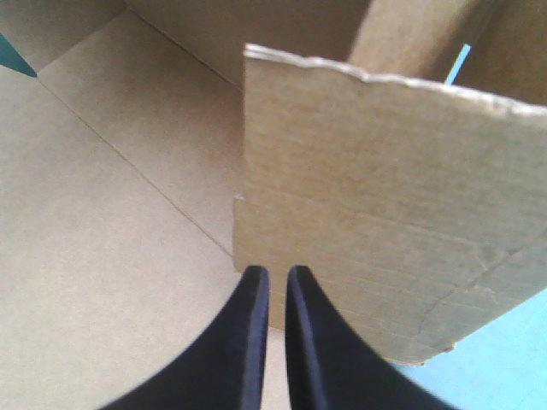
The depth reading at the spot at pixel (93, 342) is 10.1 in.
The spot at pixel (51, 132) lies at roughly 12.6 in from the camera.
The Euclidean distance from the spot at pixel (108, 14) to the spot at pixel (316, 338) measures 14.2 in.
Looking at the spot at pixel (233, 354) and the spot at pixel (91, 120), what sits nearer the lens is the spot at pixel (233, 354).
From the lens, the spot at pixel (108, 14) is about 14.2 in away.
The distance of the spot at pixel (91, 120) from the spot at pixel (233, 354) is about 11.5 in.
